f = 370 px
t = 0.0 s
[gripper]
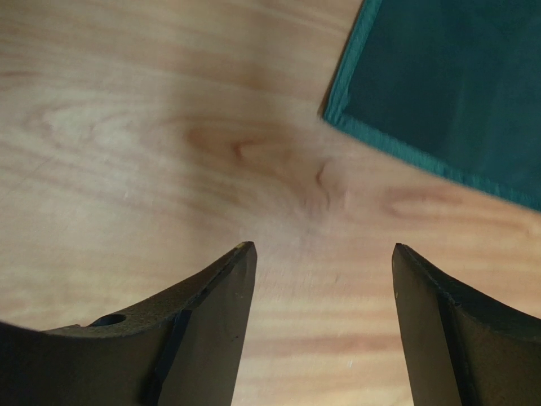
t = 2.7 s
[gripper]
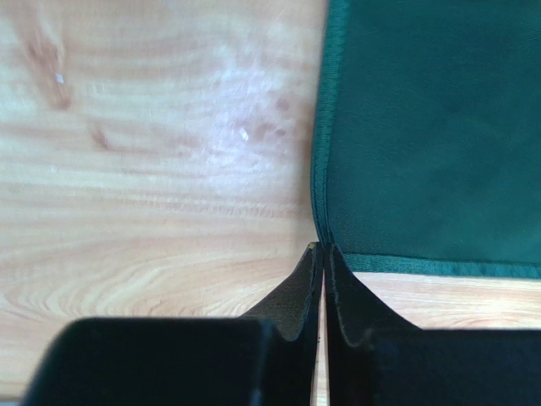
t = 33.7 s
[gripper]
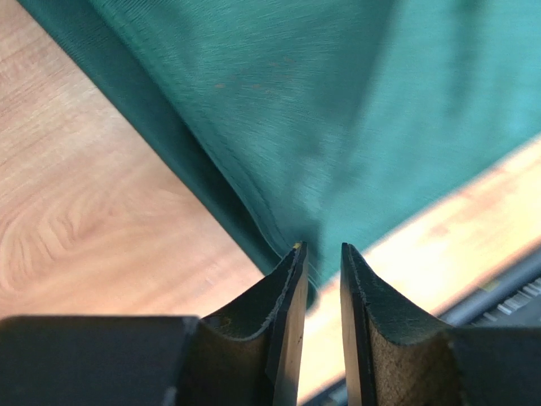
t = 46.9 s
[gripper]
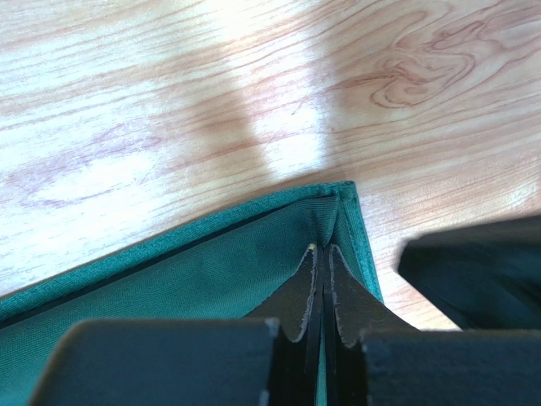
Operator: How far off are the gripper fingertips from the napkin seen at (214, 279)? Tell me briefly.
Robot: 0.046 m from the fingertips.
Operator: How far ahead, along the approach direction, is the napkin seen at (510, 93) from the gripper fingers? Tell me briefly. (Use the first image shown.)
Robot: Estimated 0.093 m.
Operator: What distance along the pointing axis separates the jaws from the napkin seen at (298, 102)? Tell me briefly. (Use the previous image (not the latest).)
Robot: It's 0.051 m.
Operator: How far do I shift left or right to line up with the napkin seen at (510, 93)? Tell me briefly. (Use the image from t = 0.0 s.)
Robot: 0.100 m right.
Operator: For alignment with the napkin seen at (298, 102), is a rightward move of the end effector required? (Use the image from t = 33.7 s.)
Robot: No.
